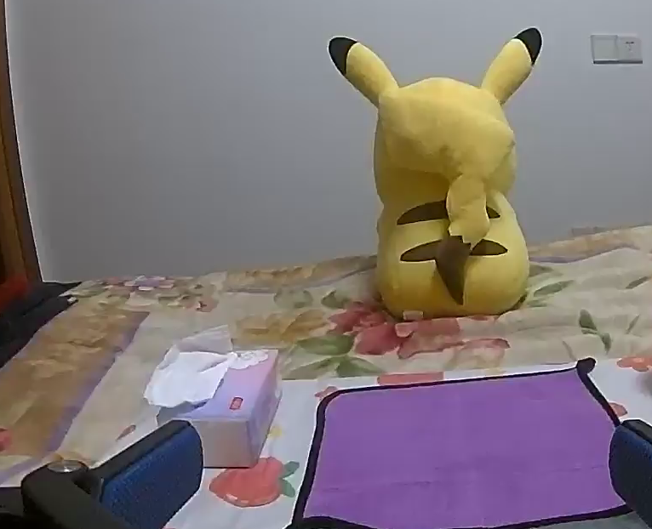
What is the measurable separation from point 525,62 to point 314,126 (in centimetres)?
98.9

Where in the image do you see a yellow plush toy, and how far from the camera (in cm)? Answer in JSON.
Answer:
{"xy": [447, 201], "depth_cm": 90.4}

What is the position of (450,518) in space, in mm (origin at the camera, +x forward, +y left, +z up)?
(455, -93, -197)

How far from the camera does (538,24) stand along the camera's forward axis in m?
1.754

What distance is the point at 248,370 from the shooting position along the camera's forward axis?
0.639m

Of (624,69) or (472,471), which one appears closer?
(472,471)

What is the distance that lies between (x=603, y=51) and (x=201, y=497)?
1.784m

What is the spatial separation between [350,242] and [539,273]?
97.2cm

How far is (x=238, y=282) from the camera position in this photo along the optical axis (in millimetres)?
1204

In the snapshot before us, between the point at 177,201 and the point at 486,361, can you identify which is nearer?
the point at 486,361

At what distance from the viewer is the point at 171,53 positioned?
1.874 meters

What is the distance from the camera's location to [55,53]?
6.235 ft

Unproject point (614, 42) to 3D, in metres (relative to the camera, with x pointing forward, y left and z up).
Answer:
(1.739, -0.877, 0.706)

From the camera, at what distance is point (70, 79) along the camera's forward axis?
191.8cm

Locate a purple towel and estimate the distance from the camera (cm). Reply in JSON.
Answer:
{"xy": [464, 444], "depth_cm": 55.6}

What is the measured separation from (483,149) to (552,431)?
43.8 centimetres

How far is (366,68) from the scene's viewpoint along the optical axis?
1.019 meters

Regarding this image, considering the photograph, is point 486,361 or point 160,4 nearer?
point 486,361

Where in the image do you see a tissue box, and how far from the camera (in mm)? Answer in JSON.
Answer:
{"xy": [221, 401], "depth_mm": 578}

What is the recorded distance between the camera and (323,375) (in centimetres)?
79.3
